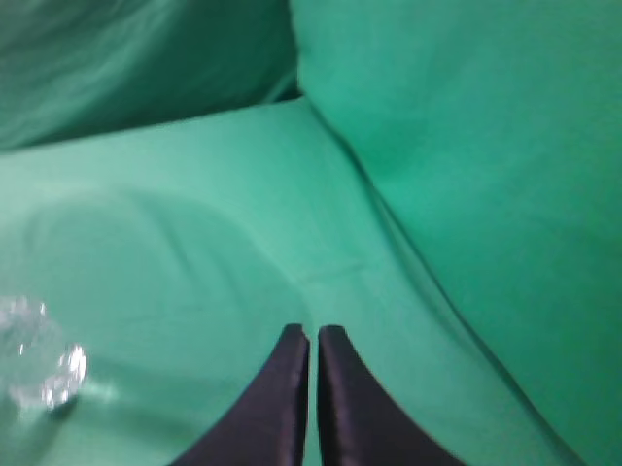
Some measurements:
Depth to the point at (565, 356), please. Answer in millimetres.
Approximately 315 mm.
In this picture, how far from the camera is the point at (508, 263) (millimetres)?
Approximately 336 mm.
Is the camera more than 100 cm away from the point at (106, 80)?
No.
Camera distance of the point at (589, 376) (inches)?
Approximately 11.8 in.
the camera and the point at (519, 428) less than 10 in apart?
No.
